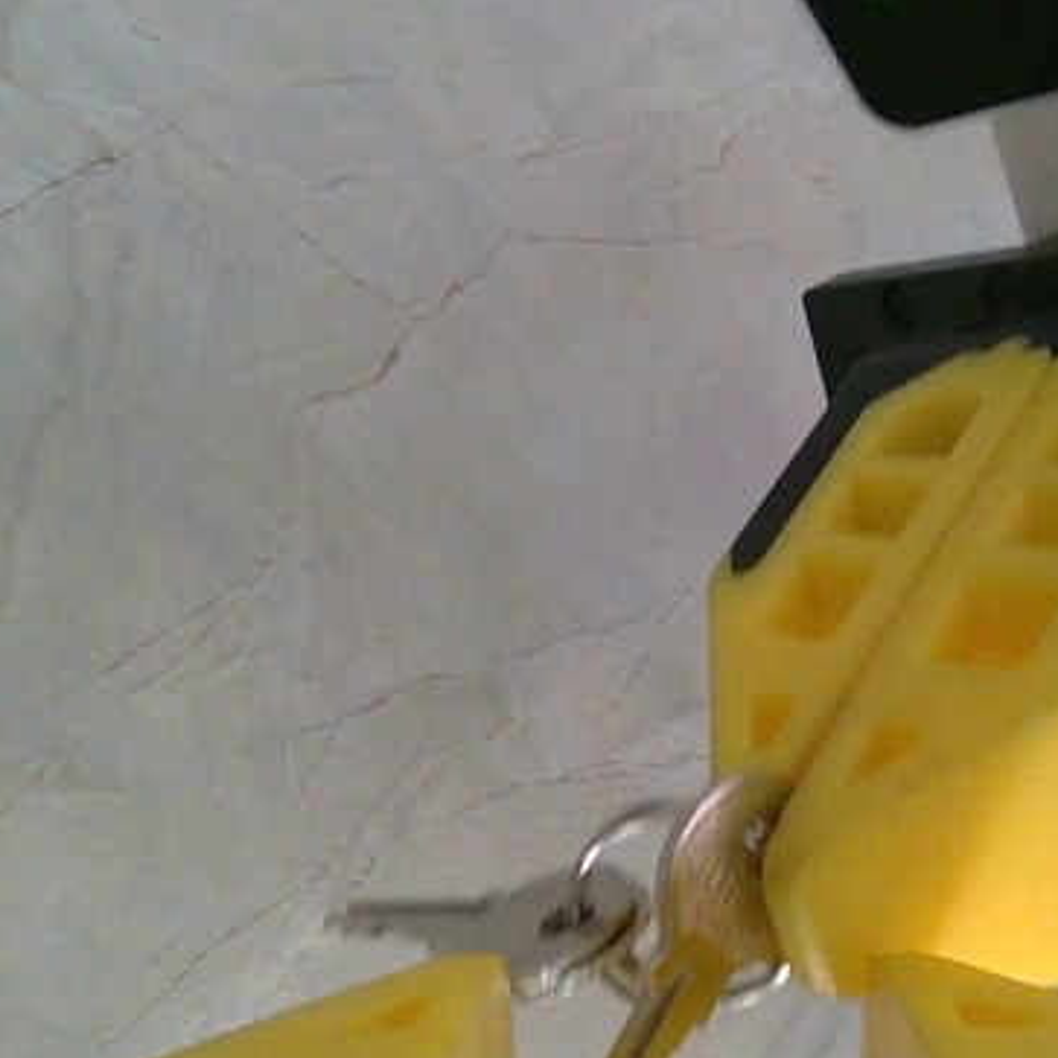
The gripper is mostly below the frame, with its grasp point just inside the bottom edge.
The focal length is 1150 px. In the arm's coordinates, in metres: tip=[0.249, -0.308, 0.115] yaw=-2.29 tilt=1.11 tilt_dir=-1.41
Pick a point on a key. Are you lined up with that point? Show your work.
Key: at (712, 910)
Where the gripper would land, going straight down: (109, 989)
Gap right in the picture ≈ -0.004 m
Gap up in the picture ≈ 0.008 m
Picture right, in the arm's axes = (cos(yaw), sin(yaw)) = (cos(-2.29), sin(-2.29)) = (-0.659, -0.752)
Picture up, in the arm's axes = (-sin(yaw), cos(yaw)) = (0.752, -0.659)
Move = gap right * picture right + gap up * picture up = -0.004 * (-0.659, -0.752) + 0.008 * (0.752, -0.659) = (0.009, -0.002) m
New position = tip + move = (0.249, -0.308) + (0.009, -0.002) = (0.258, -0.310) m
Distance to move = sqrt(0.009^2 + (-0.002)^2) = 0.009 m
Lined up (within 0.02 m)? 0.009 < 0.02, so yes
